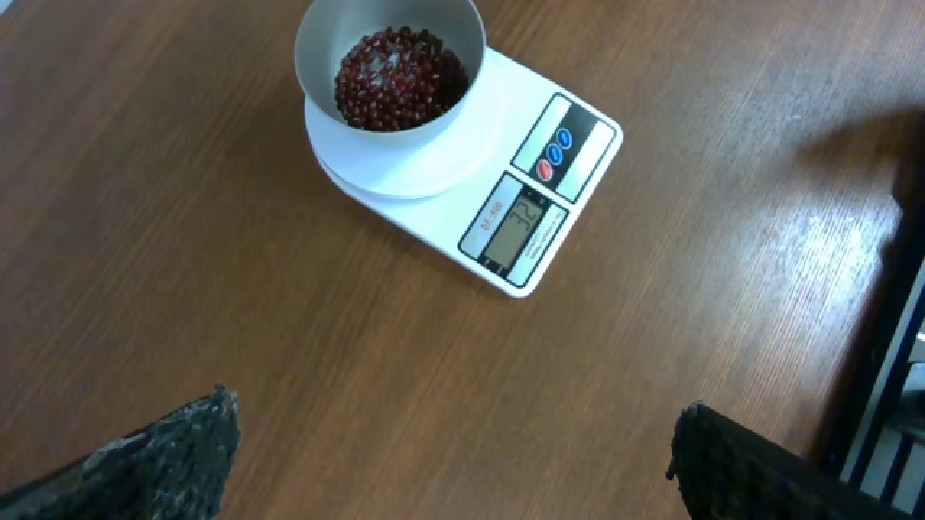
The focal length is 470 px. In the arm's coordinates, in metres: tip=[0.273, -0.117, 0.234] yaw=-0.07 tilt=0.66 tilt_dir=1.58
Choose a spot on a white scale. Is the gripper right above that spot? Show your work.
White scale: at (483, 189)
Going straight down, the gripper lands at: (484, 378)
Gap right in the picture ≈ 0.001 m
Gap up in the picture ≈ 0.132 m
Picture right, in the arm's axes = (cos(yaw), sin(yaw)) = (cos(-0.07), sin(-0.07)) = (0.998, -0.070)
Picture up, in the arm's axes = (-sin(yaw), cos(yaw)) = (0.070, 0.998)
Move = gap right × picture right + gap up × picture up = 0.001 × (0.998, -0.070) + 0.132 × (0.070, 0.998) = (0.010, 0.132) m
Goal = tip + move = (0.273, -0.117) + (0.010, 0.132) = (0.283, 0.015) m
Length of the move = √(0.010² + 0.132²) = 0.132 m
Lined up (within 0.02 m)? 0.132 ≥ 0.02, so no
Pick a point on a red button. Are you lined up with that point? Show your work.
Red button: at (544, 168)
Going straight down, the gripper lands at: (484, 378)
Gap right in the picture ≈ 0.046 m
Gap up in the picture ≈ 0.150 m
Picture right, in the arm's axes = (cos(yaw), sin(yaw)) = (cos(-0.07), sin(-0.07)) = (0.998, -0.070)
Picture up, in the arm's axes = (-sin(yaw), cos(yaw)) = (0.070, 0.998)
Move = gap right × picture right + gap up × picture up = 0.046 × (0.998, -0.070) + 0.150 × (0.070, 0.998) = (0.056, 0.146) m
Goal = tip + move = (0.273, -0.117) + (0.056, 0.146) = (0.329, 0.029) m
Length of the move = √(0.056² + 0.146²) = 0.156 m
Lined up (within 0.02 m)? 0.156 ≥ 0.02, so no
